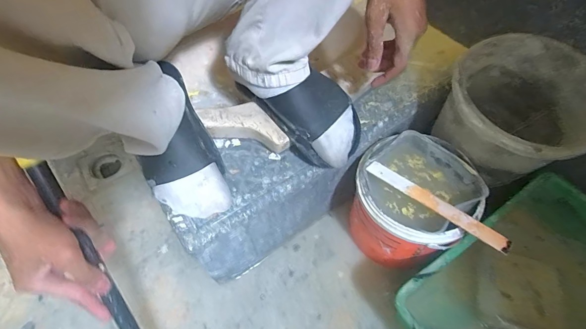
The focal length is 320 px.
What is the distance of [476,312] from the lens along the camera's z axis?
53.3 cm

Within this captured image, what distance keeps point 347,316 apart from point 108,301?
384mm

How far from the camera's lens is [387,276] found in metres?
0.60

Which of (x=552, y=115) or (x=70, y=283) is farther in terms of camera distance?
(x=552, y=115)

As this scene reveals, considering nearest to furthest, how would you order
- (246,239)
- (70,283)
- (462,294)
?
(70,283)
(246,239)
(462,294)

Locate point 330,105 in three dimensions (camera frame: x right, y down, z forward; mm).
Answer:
(54, -84, 446)

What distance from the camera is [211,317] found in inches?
22.04

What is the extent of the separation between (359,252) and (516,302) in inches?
10.63

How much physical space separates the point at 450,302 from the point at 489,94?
0.40 metres

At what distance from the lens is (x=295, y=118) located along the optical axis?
1.413 feet

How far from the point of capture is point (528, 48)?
53.2cm

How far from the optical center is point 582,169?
2.007 feet

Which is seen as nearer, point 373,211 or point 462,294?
point 373,211

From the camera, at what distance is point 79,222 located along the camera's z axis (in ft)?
1.09

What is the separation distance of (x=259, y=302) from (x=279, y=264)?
7.6 cm

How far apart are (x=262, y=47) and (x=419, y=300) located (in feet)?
1.61

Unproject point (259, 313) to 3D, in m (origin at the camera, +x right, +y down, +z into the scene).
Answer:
(-0.060, 0.266, 0.562)

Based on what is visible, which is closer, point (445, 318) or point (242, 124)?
point (242, 124)

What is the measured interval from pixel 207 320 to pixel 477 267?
502 mm

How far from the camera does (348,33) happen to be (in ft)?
2.29

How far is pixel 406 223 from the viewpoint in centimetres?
45.3

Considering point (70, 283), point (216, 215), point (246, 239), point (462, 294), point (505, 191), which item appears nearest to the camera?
point (70, 283)

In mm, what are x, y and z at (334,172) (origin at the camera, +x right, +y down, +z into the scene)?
(69, 13, 528)
